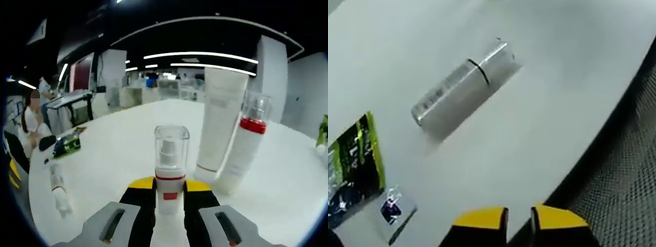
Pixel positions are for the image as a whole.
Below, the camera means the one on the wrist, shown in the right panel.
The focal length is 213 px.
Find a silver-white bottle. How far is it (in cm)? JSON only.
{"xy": [462, 87], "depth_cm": 20.0}
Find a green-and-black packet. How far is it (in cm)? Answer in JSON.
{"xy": [352, 167], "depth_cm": 19.8}
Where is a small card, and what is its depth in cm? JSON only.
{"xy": [394, 211], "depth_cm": 17.1}
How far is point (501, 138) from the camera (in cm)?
19.4
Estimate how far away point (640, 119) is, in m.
0.19
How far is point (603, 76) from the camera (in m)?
0.21
